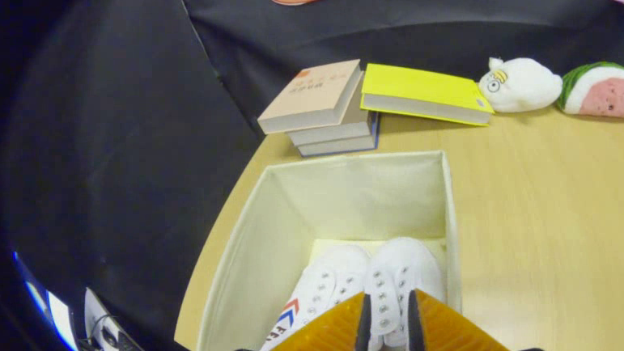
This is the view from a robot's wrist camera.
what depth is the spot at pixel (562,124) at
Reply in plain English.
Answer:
It's 0.354 m away.
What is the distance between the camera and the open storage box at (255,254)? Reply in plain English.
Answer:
0.261 m from the camera.
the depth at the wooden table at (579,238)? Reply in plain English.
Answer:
Approximately 0.198 m.
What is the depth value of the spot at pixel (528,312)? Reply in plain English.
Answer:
Close to 0.178 m.
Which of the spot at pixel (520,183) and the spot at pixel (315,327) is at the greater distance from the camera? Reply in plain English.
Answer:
I'd go with the spot at pixel (520,183).
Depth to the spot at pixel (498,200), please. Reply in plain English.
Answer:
The spot at pixel (498,200) sits about 0.313 m away.
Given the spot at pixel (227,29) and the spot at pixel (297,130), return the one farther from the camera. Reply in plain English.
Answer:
The spot at pixel (227,29), I'd say.
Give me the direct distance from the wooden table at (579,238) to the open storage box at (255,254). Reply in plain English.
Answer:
Roughly 0.415 m in a straight line.
